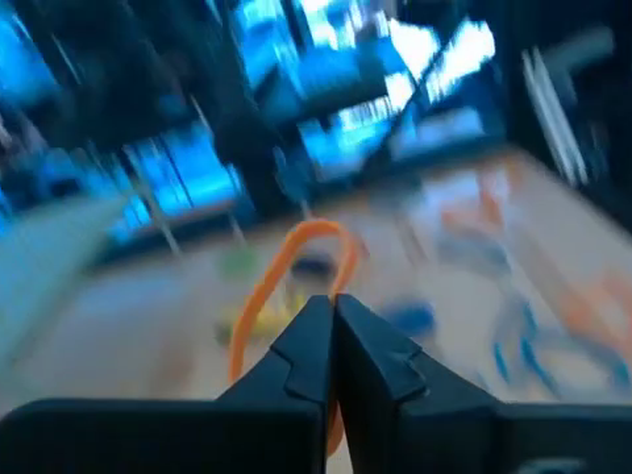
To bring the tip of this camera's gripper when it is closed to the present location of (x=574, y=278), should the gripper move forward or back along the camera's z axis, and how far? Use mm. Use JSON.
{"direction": "forward", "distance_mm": 264}

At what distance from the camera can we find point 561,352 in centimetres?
31.8

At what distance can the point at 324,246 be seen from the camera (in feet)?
1.73

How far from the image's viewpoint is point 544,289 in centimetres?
37.4

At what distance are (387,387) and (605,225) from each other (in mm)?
443

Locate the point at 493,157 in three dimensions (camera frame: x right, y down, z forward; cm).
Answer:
(24.2, -10.9, 60.1)

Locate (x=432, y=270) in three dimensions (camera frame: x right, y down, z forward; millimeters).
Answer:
(117, 34, 438)

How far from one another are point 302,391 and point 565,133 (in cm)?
54.5

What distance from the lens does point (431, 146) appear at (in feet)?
2.06

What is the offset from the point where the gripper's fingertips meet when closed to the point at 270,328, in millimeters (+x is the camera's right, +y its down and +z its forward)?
(-49, 72, 315)

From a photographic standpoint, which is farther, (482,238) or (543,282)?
(482,238)

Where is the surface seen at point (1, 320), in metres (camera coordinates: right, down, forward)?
(-0.258, 0.069, 0.330)

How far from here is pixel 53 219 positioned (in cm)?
53.1

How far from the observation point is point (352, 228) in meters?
0.56

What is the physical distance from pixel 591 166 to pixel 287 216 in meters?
0.38

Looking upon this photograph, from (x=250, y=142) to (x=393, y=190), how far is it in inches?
8.22

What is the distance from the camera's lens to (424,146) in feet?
2.07

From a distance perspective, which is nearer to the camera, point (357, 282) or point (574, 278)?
point (574, 278)

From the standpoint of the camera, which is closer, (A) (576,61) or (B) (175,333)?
(B) (175,333)

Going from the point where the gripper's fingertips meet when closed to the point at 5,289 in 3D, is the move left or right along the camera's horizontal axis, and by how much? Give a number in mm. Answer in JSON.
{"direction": "left", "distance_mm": 299}

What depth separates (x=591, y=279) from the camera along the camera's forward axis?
368 millimetres

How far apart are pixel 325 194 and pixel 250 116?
0.15 meters

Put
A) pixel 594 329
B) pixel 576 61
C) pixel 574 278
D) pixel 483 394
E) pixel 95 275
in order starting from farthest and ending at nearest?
pixel 95 275 > pixel 576 61 > pixel 574 278 > pixel 594 329 > pixel 483 394

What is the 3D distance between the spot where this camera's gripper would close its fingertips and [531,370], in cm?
26.4

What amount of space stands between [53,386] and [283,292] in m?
0.28

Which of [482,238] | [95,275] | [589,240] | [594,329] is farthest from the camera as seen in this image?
[95,275]

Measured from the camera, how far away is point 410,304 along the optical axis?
0.41 m
